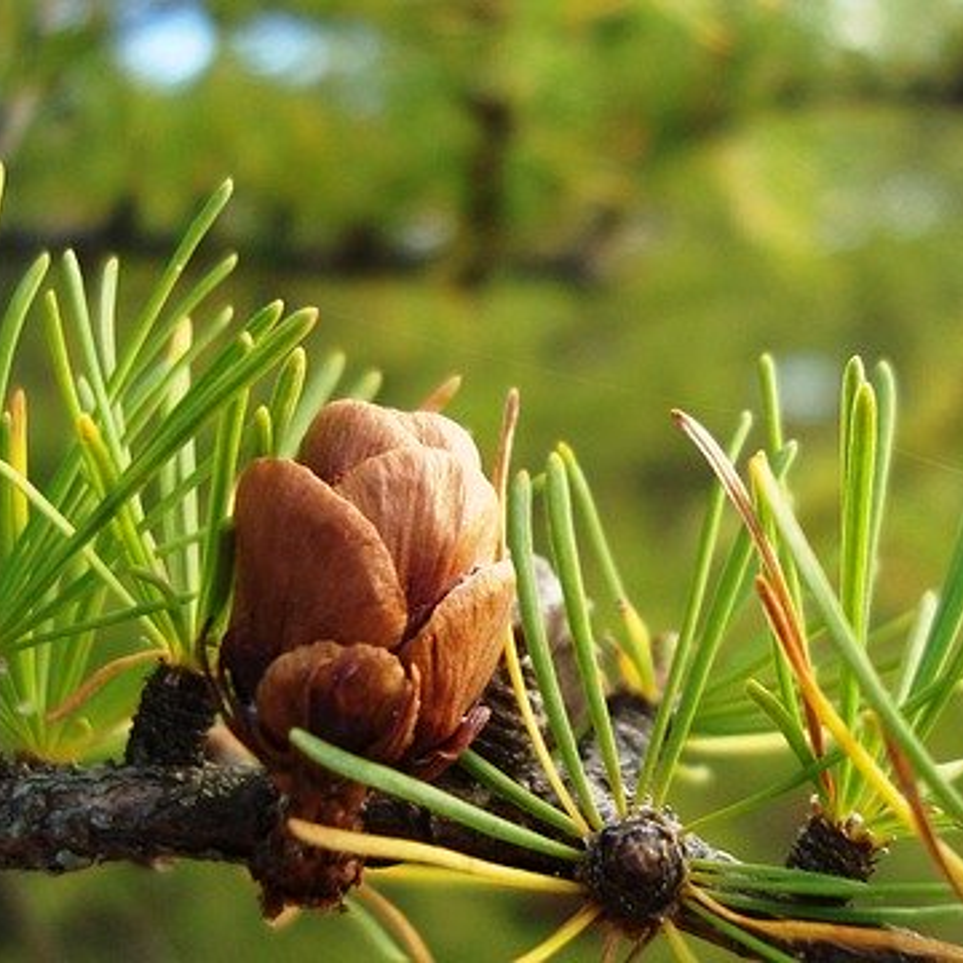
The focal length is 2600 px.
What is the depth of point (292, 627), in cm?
11.5
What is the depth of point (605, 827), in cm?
12.0
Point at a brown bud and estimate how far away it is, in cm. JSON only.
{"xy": [367, 589], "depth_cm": 11.3}
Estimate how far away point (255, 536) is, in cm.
11.4
